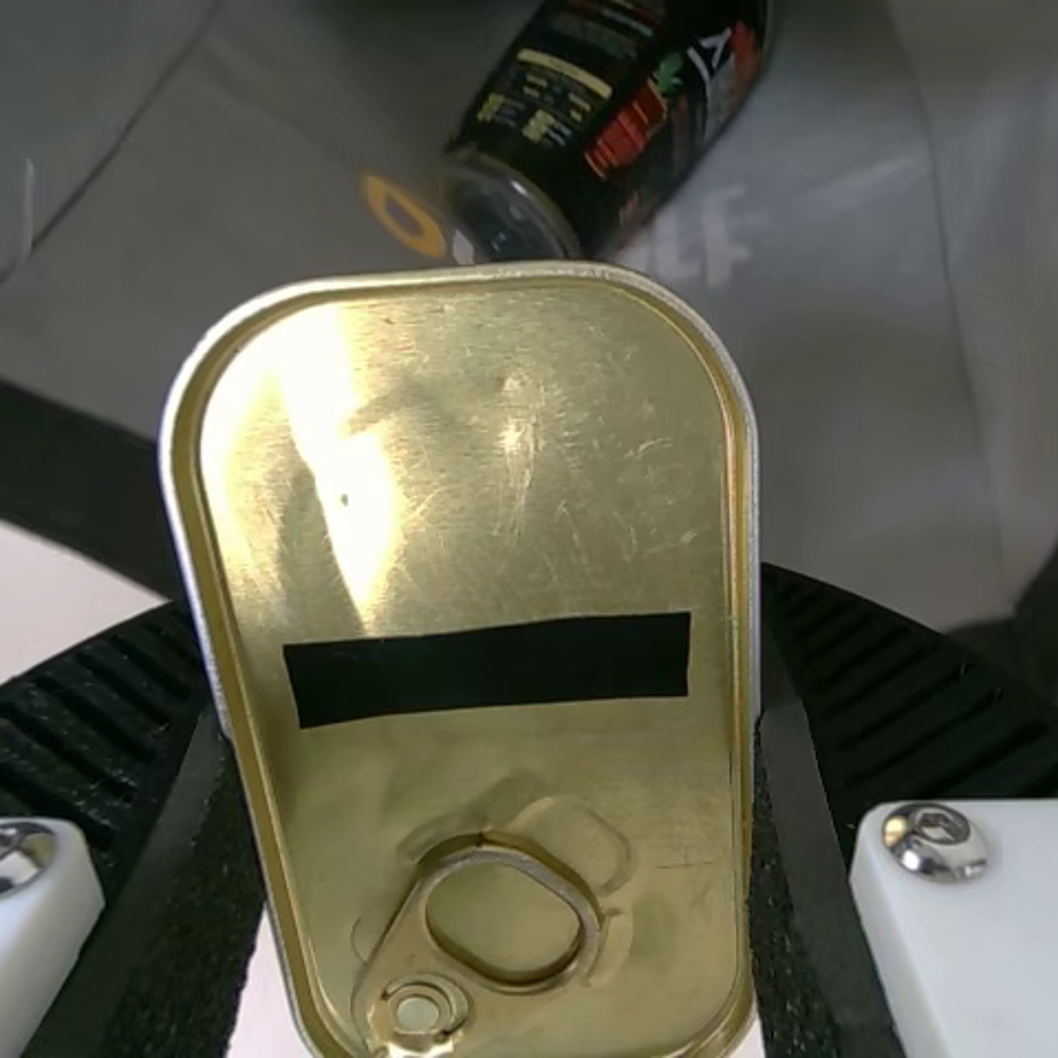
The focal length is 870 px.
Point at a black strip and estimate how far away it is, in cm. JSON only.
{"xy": [492, 666], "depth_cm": 9.0}
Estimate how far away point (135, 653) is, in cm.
9.3
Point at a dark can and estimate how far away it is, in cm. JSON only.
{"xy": [611, 122], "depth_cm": 27.0}
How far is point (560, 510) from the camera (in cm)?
8.7
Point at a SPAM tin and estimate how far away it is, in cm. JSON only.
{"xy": [505, 519], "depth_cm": 8.7}
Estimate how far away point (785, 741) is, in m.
0.083
